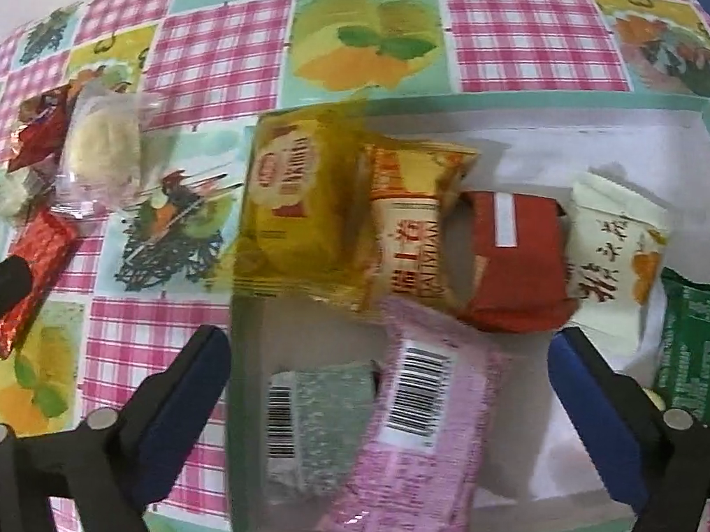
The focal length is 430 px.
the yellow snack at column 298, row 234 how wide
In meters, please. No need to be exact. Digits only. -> 0.05
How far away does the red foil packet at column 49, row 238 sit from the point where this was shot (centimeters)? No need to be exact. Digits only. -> 24
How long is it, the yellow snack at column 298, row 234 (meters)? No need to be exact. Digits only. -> 0.09
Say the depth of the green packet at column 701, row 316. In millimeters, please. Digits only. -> 166
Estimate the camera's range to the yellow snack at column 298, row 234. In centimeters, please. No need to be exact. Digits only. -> 17
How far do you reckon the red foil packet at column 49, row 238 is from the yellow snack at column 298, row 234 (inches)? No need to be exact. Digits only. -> 9
